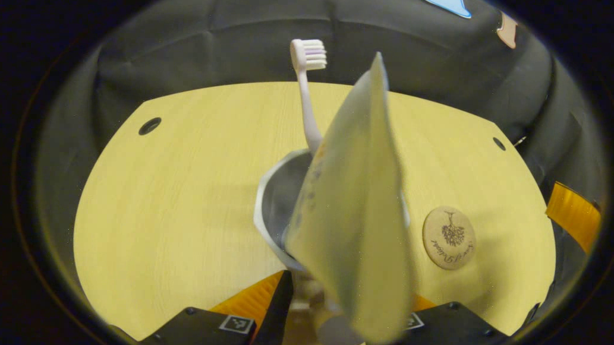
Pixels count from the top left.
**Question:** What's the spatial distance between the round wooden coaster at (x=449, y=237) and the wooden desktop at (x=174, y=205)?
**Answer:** roughly 36.5cm

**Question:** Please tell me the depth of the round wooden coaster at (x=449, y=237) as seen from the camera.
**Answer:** roughly 18.4cm

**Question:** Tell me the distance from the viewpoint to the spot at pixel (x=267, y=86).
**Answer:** roughly 39.5cm

